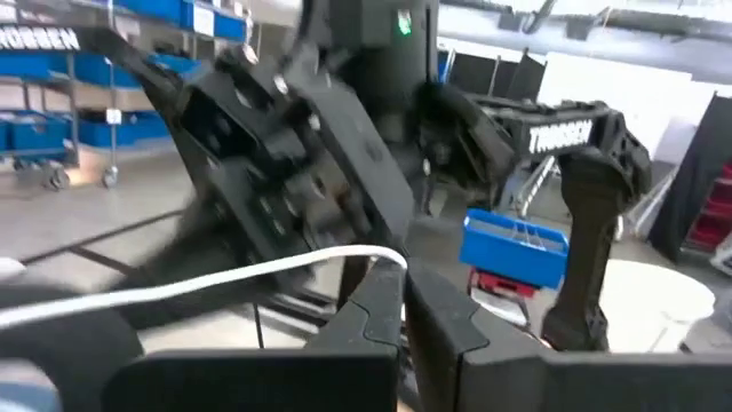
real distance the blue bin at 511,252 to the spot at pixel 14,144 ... 3.34 m
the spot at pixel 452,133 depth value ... 0.23 m
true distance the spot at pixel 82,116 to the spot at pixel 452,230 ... 3.06 m
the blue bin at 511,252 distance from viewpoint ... 1.91 m
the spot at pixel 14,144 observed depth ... 2.56 m
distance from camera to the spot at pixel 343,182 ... 0.12 m
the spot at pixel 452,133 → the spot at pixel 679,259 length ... 4.32 m
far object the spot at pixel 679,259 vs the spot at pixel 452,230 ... the spot at pixel 679,259
